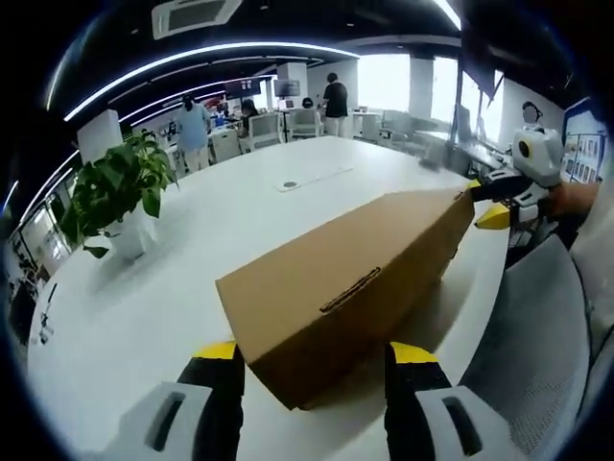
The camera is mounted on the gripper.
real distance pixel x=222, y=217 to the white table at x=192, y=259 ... 156 mm
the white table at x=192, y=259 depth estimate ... 362 mm
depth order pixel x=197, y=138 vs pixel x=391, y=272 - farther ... pixel x=197, y=138
